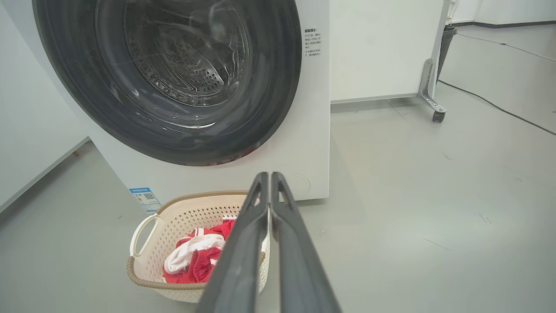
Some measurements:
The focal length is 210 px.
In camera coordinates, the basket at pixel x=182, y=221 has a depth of 58.4 cm.
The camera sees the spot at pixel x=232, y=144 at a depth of 50.0 cm.
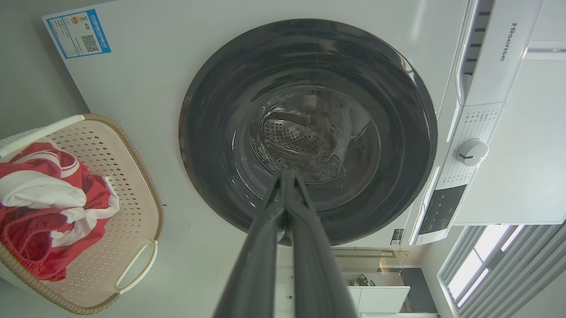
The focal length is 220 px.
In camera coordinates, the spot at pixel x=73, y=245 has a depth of 36.8 cm.
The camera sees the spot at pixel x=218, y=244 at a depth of 63.4 cm.
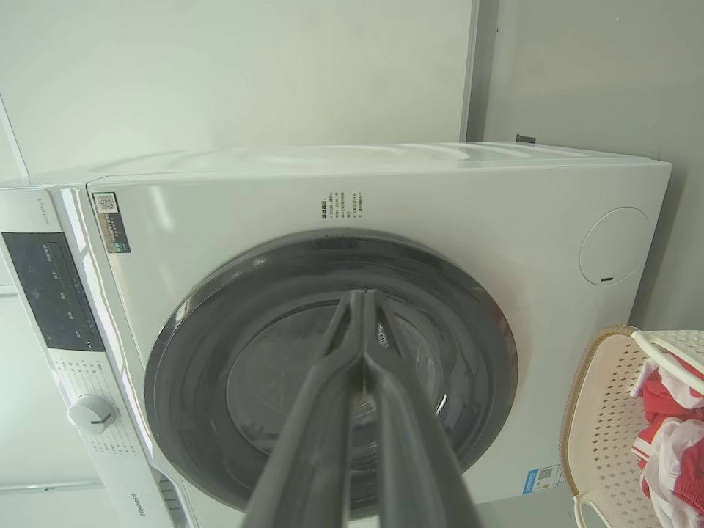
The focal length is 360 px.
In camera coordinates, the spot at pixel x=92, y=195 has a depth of 39.9 cm.
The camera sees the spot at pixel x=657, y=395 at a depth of 42.4 cm.
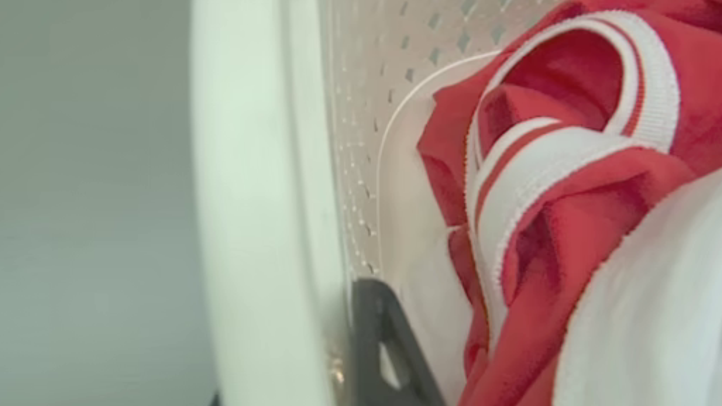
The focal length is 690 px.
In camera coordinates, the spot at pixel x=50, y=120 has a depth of 37.6 cm.
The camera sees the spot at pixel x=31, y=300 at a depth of 34.3 cm.
